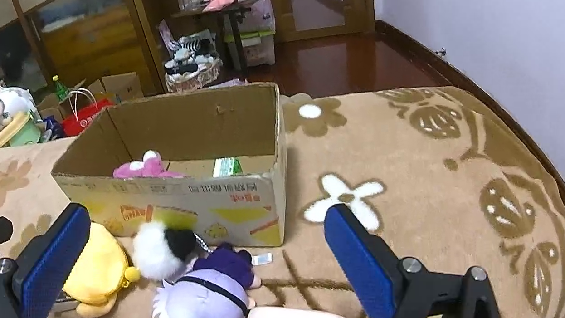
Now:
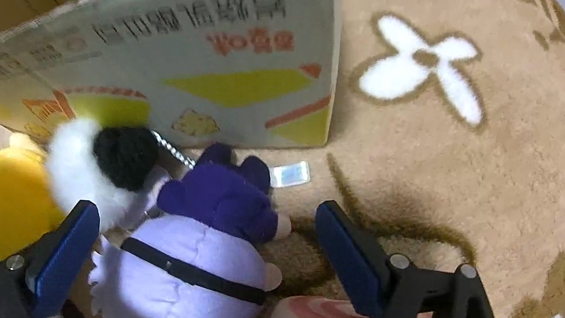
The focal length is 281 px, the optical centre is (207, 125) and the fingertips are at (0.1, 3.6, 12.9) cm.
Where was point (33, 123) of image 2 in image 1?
[114, 219]
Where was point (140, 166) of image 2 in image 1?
[186, 249]
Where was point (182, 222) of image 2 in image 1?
[209, 270]
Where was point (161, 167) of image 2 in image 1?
[195, 252]
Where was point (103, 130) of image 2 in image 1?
[167, 229]
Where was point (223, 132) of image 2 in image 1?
[229, 236]
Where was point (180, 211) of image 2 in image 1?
[207, 267]
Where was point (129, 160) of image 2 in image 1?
[182, 244]
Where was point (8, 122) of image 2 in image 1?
[94, 216]
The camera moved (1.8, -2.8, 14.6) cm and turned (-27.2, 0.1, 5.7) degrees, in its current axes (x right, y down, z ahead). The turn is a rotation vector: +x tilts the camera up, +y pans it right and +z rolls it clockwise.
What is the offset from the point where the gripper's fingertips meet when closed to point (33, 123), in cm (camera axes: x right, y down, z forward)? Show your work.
Same point in image 1: (114, 219)
Lens distortion: too large to triangulate
Depth by eye ≈ 16.5 cm
Right of the camera ≈ -11.9 cm
Down from the camera ≈ -0.1 cm
Offset = (right, down, depth) − fingertips = (-11.9, -0.1, 16.5) − (0.1, 3.6, 12.9) = (-12.0, -3.7, 3.6) cm
Would the fingertips close on that exact spot? no
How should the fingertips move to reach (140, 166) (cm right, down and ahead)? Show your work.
Same point in image 1: (186, 249)
Lens distortion: too large to triangulate
Depth by eye ≈ 13.3 cm
Right of the camera = (x − centre x) × depth ÷ focal length = (140 − 207) × 13.3 ÷ 281 = -3.2 cm
Down from the camera = (y − centre y) × depth ÷ focal length = (166 − 125) × 13.3 ÷ 281 = 1.9 cm
Offset = (right, down, depth) − fingertips = (-3.2, 1.9, 13.3) − (0.1, 3.6, 12.9) = (-3.3, -1.7, 0.4) cm
Would the fingertips close on that exact spot? maybe
